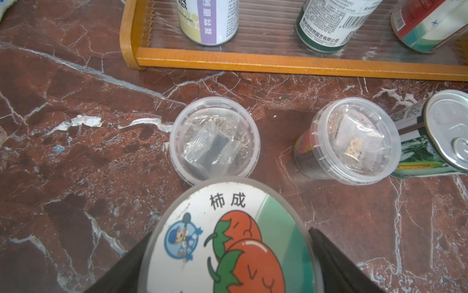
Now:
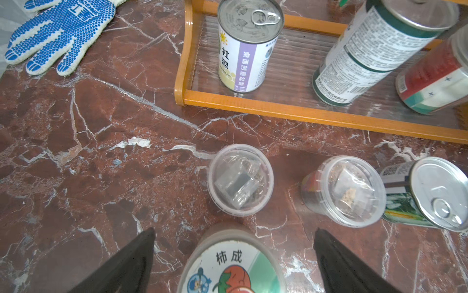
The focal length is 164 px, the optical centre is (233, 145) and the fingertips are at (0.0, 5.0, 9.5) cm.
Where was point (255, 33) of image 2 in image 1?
out of view
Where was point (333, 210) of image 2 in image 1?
[337, 167]
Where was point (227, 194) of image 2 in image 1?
[201, 167]
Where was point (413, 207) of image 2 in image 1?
[430, 153]
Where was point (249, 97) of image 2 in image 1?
[222, 50]
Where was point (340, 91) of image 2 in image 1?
[330, 28]
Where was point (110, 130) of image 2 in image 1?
[46, 110]
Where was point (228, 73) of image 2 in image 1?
[189, 17]
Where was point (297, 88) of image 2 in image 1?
[279, 36]
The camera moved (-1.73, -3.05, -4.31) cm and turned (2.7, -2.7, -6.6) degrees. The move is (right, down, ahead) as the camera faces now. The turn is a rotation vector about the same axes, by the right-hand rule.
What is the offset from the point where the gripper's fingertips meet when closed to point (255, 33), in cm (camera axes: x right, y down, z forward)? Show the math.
Match in image 1: out of view, so can't triangulate
Depth: about 17.7 cm
Right of the camera: about 2.4 cm
Down from the camera: about -11.3 cm
From the fingertips = (right, down, depth) - fingertips = (2.4, -11.3, 17.7) - (0.0, 5.0, 9.5) = (2.4, -16.3, 8.2) cm
Between the fingers? no
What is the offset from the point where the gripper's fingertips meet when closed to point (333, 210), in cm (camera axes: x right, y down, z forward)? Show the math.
Match in image 1: (337, 167)
Lens distortion: small, but non-square pixels can throw off triangulation
Depth: about 16.5 cm
Right of the camera: about 10.1 cm
Down from the camera: about 6.1 cm
From the fingertips = (right, down, depth) - fingertips = (10.1, 6.1, 16.5) - (0.0, 5.0, 9.5) = (10.1, 1.1, 7.0) cm
Between the fingers? no
